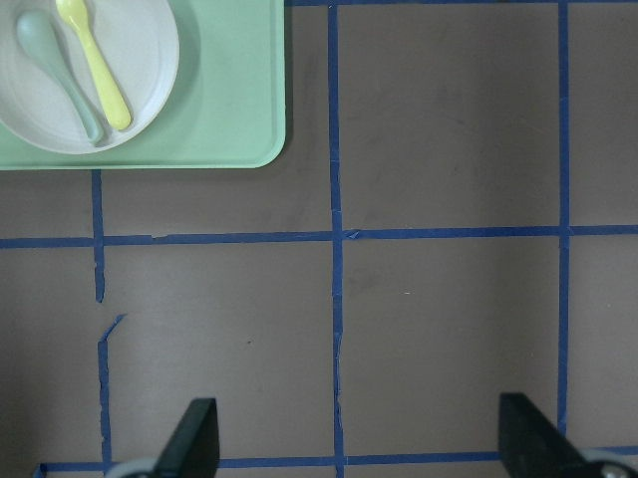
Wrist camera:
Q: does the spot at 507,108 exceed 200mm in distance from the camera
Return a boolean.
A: true
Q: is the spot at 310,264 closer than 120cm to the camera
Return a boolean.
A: true
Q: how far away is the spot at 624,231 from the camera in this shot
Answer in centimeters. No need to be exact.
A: Relative to the camera, the spot at 624,231 sits at a depth of 49cm.
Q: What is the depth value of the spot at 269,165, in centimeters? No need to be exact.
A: From the lens, the spot at 269,165 is about 48cm away.
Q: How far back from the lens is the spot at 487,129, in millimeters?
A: The spot at 487,129 lies at roughly 478mm from the camera.
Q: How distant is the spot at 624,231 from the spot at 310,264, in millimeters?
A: The straight-line distance between the spot at 310,264 and the spot at 624,231 is 335mm.
